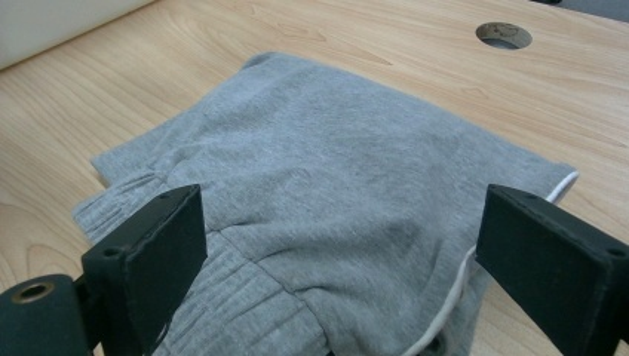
[request] What's the depth to the spot at pixel column 306, row 209? (in centimeters) Return JSON.
[reply] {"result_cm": 14.1}
[request] Compute the norm of the vector from the spot at pixel column 557, row 215 to the spot at pixel column 325, row 208. (in centimeters) Return JSON.
[reply] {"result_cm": 8.4}
[request] Distance of the spot at pixel column 343, row 248 from camera < 30 centimeters? Return JSON.
[reply] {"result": true}
[request] Can you tell me whether the spot at pixel column 508, row 135 or the spot at pixel column 508, row 45 is closer to the camera? Return JSON.
[reply] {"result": "spot at pixel column 508, row 135"}
[request] Is the spot at pixel column 325, row 208 more than 7 centimeters from where the picture was taken? Return JSON.
[reply] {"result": true}
[request] In this picture, how far from the camera is the spot at pixel column 557, row 215? (in centimeters) Return JSON.
[reply] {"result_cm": 7.2}
[request] Tell me the distance from the viewpoint to the spot at pixel column 187, row 202. (in centimeters) Return JSON.
[reply] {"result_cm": 8.3}
[request] Distance of the spot at pixel column 187, row 202 relative to the spot at pixel column 508, row 135? (in centimeters) Return JSON.
[reply] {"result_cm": 22.6}
